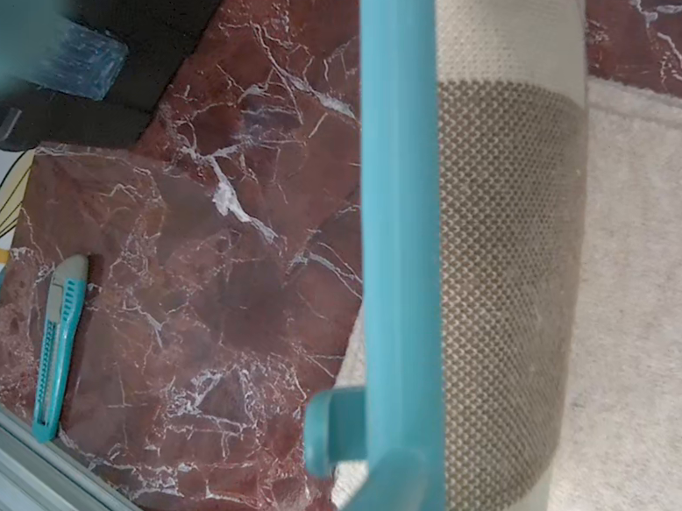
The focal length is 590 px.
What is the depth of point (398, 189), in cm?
7.7
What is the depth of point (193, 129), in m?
0.478
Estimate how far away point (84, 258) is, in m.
0.510
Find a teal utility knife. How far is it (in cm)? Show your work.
Pixel: (64, 306)
Edges: (42, 442), (73, 257)
Size in the image = √((73 - 42)² + (442 - 257)²) = 188 px
Actual size ≈ 15.5 cm
Depth = focal length · actual size / size in the image = 590 · 15.5 / 188 = 48.6 cm
